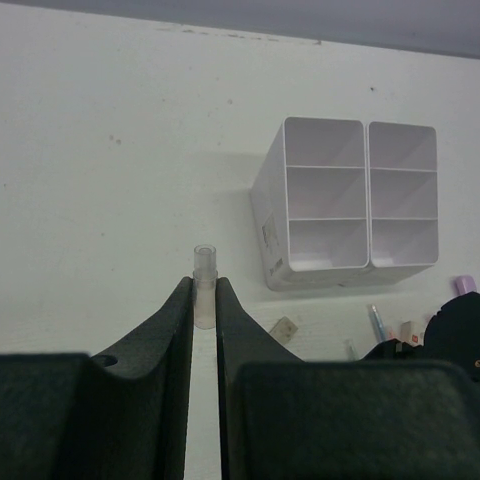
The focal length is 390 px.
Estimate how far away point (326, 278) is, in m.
0.43
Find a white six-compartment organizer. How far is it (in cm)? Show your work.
Location: (344, 192)
Endpoints: (252, 204), (437, 200)
Apparent span = sqrt((437 - 252)^2 + (204 - 200)^2) = 185 px
Actual span ≈ 21.4 cm
Distance = focal length * actual span / apparent span = 390 * 21.4 / 185 = 45.1 cm
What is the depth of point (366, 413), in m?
0.03
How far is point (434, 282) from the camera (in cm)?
51.5
